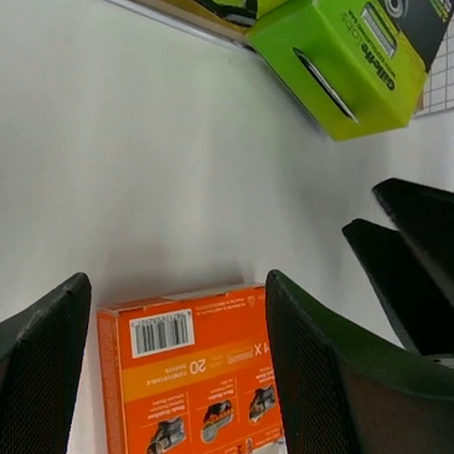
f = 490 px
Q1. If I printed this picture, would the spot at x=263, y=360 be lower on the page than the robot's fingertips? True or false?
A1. true

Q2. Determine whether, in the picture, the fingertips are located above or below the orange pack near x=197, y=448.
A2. above

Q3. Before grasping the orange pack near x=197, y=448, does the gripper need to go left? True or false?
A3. false

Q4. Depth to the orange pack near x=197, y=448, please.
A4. 9.5 inches

